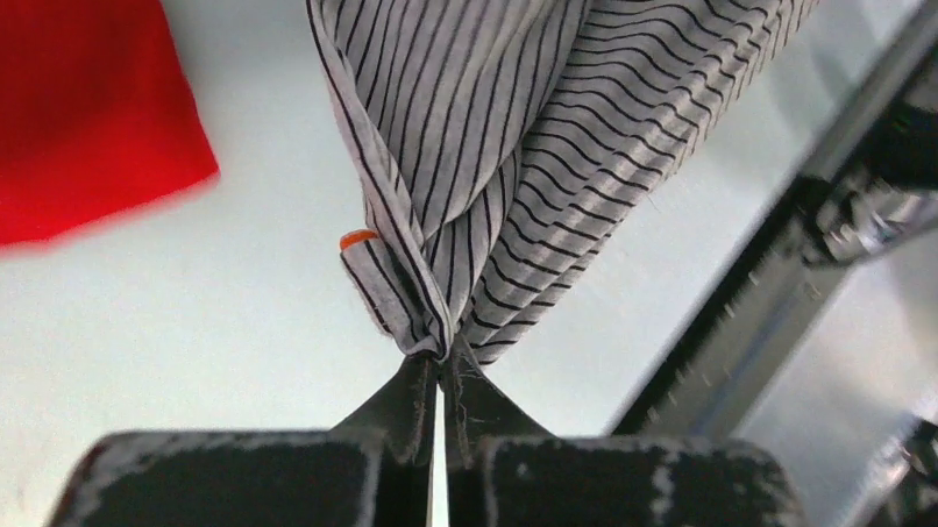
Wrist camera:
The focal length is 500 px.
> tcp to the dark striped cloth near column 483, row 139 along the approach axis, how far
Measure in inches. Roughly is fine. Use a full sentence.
Measured along the approach axis, the fingertips are short of the dark striped cloth near column 483, row 139 by 2 inches.
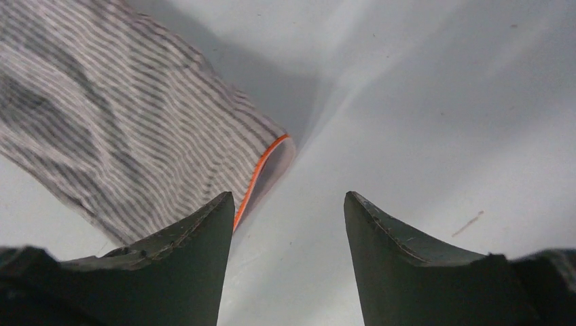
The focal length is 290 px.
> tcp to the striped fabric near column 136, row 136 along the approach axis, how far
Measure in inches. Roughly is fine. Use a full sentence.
Measured along the approach axis, the fingertips are short of the striped fabric near column 136, row 136 by 3 inches.
